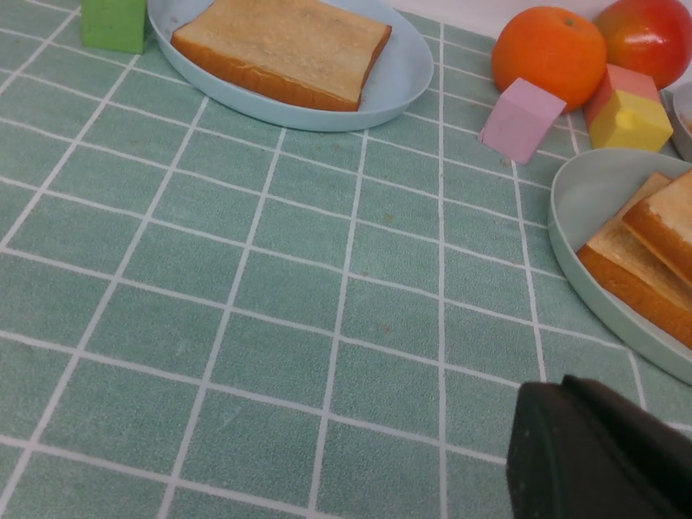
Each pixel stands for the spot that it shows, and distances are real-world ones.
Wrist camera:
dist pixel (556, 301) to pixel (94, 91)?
27.5 centimetres

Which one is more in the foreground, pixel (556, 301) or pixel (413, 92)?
pixel (556, 301)

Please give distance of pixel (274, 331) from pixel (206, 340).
3.0 centimetres

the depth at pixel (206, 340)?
26.2 centimetres

